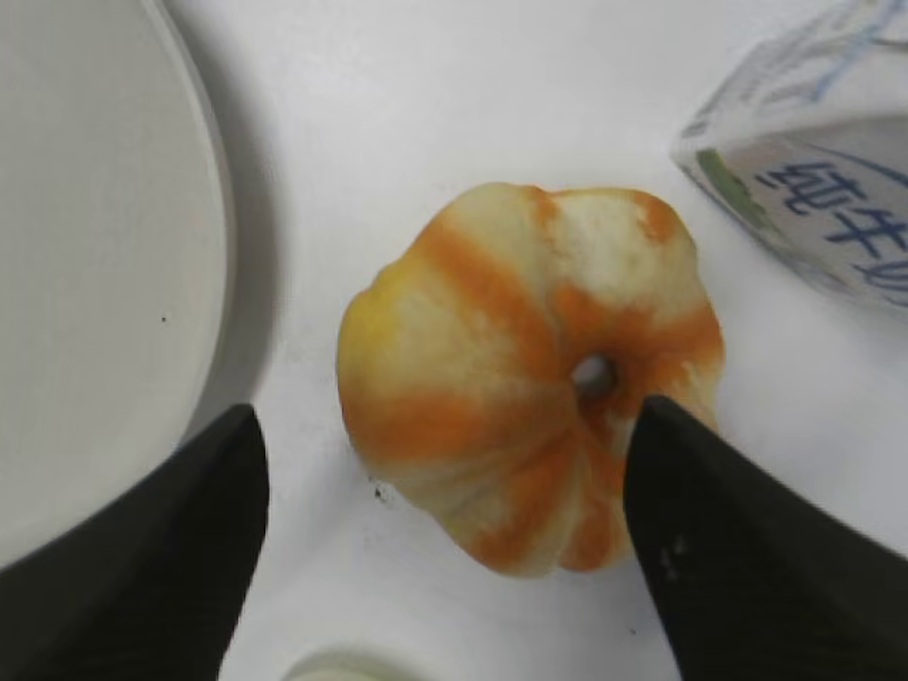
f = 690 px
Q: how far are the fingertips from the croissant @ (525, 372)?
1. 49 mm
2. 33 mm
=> 2. 33 mm
